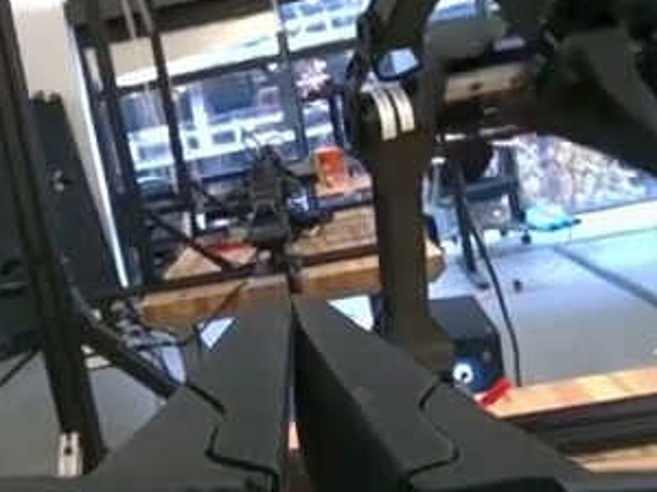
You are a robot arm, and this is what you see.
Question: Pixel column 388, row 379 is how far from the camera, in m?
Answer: 0.08

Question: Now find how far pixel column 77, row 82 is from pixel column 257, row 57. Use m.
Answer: 1.17

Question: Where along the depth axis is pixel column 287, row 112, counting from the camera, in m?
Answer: 4.65

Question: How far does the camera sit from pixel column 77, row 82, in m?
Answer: 4.36

